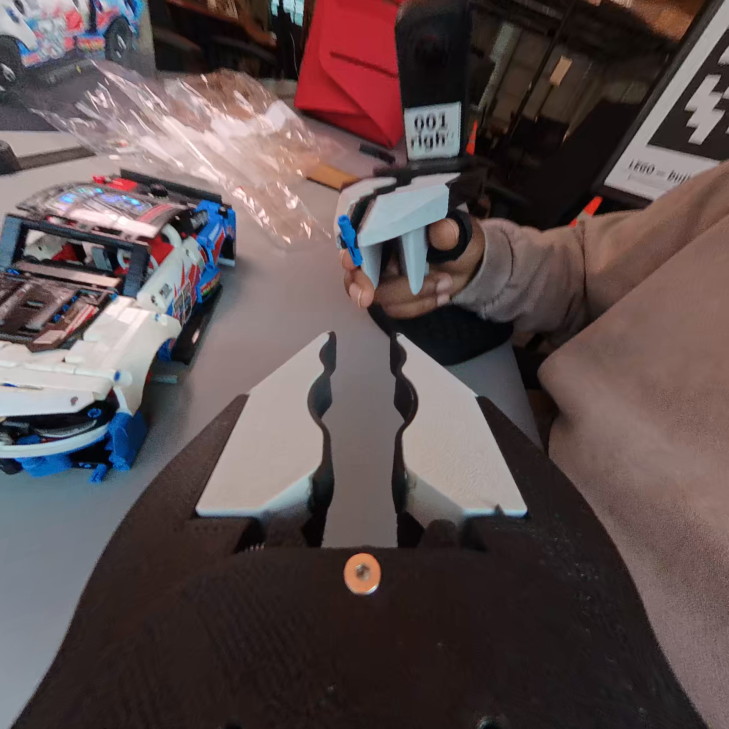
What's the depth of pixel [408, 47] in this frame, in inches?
7.5

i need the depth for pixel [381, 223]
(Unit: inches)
5.3

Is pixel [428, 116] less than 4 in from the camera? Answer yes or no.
no

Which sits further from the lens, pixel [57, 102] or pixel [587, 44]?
pixel [587, 44]

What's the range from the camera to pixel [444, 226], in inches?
7.4

